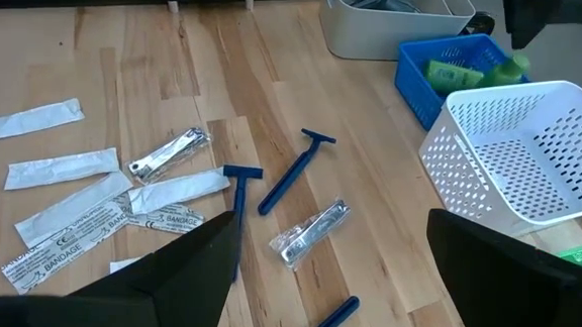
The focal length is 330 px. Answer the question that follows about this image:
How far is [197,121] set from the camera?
14.60 inches

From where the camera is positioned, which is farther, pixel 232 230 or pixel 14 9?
pixel 14 9

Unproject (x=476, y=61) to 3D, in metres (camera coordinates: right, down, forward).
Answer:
(0.267, -0.148, 0.457)

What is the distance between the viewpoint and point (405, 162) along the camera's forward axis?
1.234ft

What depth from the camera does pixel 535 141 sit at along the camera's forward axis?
407 millimetres

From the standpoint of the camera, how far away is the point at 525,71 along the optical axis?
362mm

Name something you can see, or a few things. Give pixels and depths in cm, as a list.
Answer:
- blue-handled razors [239, 202]: 31.5 cm
- silvery tube [308, 231]: 30.8 cm

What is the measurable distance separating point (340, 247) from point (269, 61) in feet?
0.861

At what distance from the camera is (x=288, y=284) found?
0.288 metres

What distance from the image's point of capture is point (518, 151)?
0.403 meters

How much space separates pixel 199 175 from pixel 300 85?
177mm

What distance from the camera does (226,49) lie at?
17.28 inches

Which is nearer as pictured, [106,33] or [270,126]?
[270,126]

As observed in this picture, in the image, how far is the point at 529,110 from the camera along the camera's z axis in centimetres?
38.5

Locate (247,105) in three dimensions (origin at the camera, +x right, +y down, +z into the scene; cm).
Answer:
(-5.1, -6.8, 39.2)

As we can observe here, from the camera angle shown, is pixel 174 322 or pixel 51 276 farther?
pixel 51 276

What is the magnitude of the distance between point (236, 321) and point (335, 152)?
0.199m

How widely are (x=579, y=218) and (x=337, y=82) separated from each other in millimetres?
332
